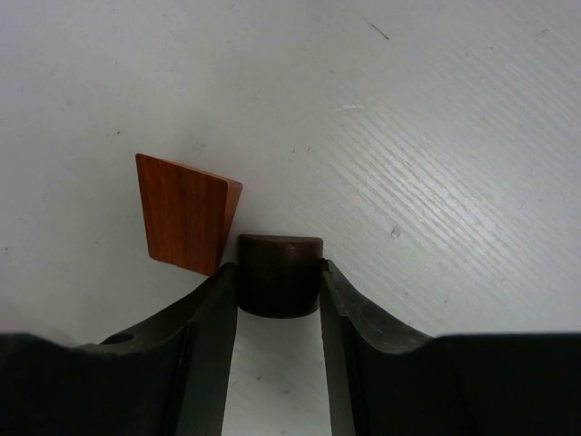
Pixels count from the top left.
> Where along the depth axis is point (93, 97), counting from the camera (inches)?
5.5
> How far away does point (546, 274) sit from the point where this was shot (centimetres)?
15.2
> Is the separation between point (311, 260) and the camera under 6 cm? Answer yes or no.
No
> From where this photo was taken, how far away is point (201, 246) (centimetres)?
12.9
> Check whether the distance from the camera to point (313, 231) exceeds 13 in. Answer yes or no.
No
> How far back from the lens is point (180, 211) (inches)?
4.6
